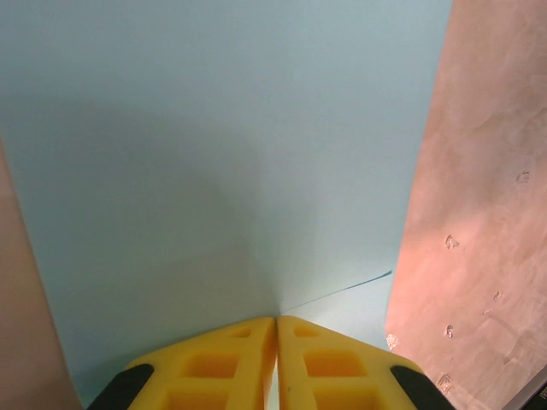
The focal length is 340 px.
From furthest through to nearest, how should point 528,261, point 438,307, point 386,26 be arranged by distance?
1. point 528,261
2. point 438,307
3. point 386,26

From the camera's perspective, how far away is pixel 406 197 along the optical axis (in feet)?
0.348

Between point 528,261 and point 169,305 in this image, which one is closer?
point 169,305

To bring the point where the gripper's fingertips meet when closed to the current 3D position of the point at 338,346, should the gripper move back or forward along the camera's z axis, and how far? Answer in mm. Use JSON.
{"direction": "back", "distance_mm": 23}

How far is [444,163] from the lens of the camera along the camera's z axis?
0.112 meters

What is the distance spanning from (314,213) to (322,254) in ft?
0.045

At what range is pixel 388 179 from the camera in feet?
0.321

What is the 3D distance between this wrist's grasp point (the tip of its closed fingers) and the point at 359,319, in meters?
0.036

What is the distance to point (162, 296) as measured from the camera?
69 millimetres

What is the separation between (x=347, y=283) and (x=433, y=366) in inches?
4.07

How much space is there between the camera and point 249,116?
67 mm

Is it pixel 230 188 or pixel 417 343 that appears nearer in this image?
pixel 230 188

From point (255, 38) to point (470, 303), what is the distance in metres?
0.166

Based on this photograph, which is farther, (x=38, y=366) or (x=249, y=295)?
(x=249, y=295)

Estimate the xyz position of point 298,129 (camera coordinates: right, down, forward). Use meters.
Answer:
(0.007, -0.017, 0.075)

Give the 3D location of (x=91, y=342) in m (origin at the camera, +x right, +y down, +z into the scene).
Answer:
(-0.034, 0.026, 0.064)

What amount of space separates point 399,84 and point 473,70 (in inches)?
1.41

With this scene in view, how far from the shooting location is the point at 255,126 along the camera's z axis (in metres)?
0.069

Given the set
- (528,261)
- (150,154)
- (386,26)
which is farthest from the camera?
(528,261)

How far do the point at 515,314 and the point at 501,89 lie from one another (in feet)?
0.545

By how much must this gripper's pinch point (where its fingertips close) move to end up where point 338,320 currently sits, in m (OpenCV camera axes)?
(0.022, 0.002, 0.013)

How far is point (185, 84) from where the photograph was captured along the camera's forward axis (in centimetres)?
5.8

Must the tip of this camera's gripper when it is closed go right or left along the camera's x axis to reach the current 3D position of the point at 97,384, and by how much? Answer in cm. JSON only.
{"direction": "left", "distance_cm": 3.6}

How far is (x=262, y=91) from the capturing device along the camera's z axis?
0.219 feet

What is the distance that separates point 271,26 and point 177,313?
6.1 centimetres

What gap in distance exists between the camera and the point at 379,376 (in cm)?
6.0

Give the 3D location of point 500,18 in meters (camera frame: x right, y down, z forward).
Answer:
(0.072, -0.059, 0.104)
